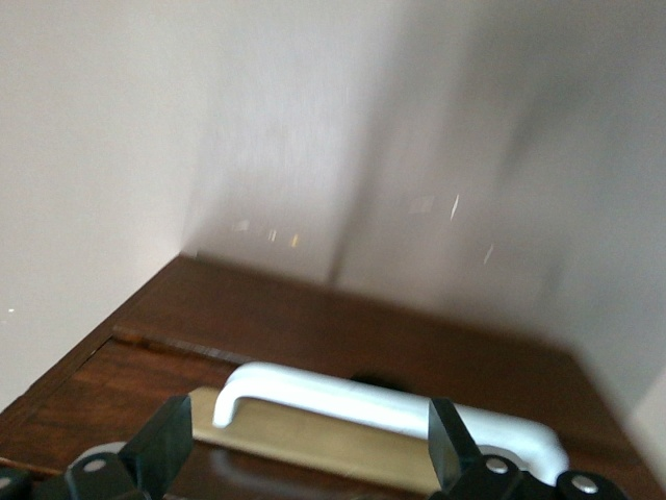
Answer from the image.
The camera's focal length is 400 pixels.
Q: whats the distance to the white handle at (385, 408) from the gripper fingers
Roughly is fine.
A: approximately 0.04 m
